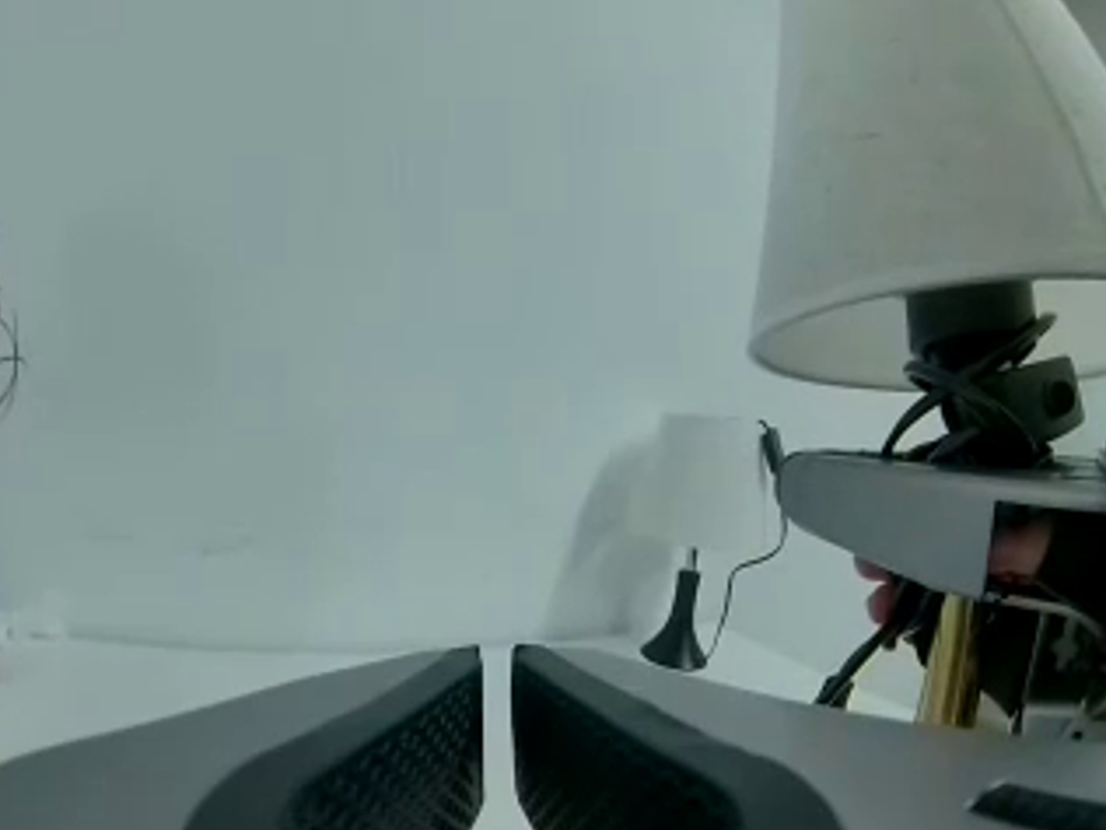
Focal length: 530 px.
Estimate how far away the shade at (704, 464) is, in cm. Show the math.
Actual span ≈ 17.3 cm
Edges: (699, 547), (707, 418)
Apparent span = √((707 - 699)² + (547 - 418)²) = 129 px
Distance from the camera = focal length × actual span / apparent span = 530 × 17.3 / 129 = 71.1 cm
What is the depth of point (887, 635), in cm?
16.0
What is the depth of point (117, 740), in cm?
5.8
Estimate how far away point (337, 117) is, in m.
0.617
